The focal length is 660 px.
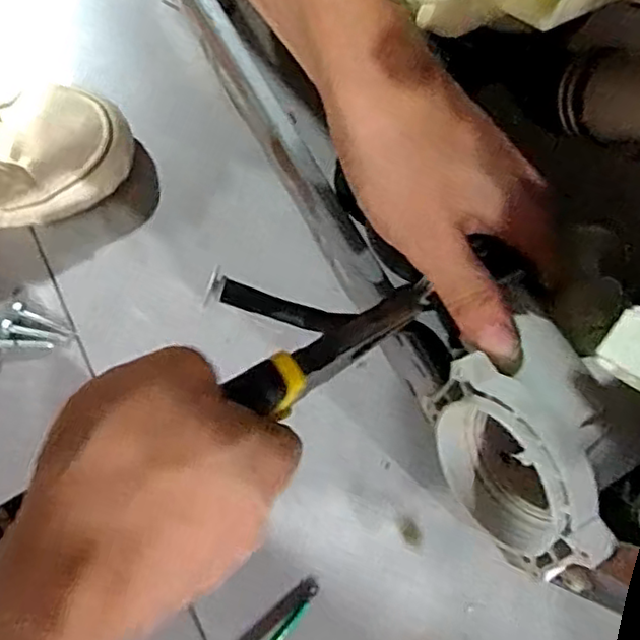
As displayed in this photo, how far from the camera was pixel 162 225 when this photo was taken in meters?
0.443

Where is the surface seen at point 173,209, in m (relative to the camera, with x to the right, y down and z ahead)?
(-0.099, -0.075, 0.445)

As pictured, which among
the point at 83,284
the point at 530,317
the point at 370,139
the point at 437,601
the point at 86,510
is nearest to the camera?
the point at 86,510

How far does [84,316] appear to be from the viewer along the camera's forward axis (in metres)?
0.430

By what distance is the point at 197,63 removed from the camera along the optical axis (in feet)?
1.558

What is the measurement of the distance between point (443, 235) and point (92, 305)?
0.278m

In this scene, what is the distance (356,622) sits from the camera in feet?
1.251

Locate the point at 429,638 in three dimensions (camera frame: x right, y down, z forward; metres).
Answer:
(0.063, 0.183, 0.378)

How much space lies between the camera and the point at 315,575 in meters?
0.387

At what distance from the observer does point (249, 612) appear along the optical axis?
1.261ft

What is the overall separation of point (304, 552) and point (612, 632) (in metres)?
0.177

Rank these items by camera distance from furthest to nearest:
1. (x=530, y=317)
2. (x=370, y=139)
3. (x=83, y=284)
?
(x=83, y=284)
(x=530, y=317)
(x=370, y=139)

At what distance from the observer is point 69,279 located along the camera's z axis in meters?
0.433

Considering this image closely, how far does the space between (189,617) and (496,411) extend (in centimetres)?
25.0

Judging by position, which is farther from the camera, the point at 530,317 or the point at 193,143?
the point at 193,143

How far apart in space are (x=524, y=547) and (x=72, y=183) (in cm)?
33.5

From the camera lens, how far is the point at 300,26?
0.225 m

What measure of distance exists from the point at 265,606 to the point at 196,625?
1.64 inches

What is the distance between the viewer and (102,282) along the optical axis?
0.435 metres

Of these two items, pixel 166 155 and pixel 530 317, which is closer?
pixel 530 317

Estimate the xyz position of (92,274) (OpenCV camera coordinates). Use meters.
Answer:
(-0.150, -0.030, 0.436)

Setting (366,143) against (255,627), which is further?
(255,627)
